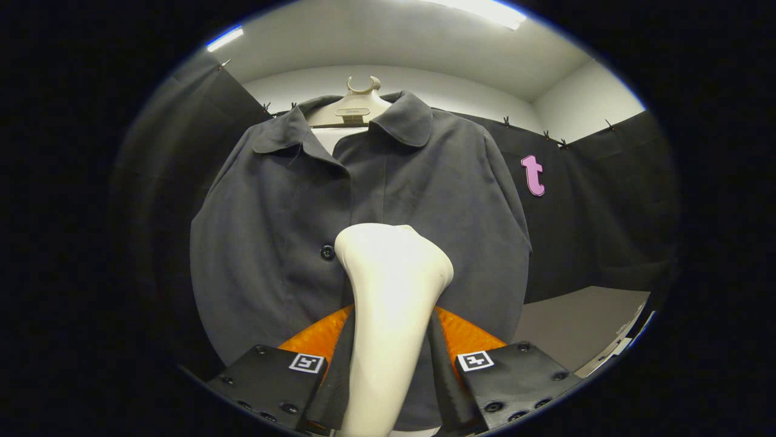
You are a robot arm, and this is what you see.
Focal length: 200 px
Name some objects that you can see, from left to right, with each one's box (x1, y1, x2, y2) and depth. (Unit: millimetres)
dark gray jacket: [190, 91, 531, 430]; 193 mm
beige clothes hanger: [306, 76, 391, 127]; 248 mm

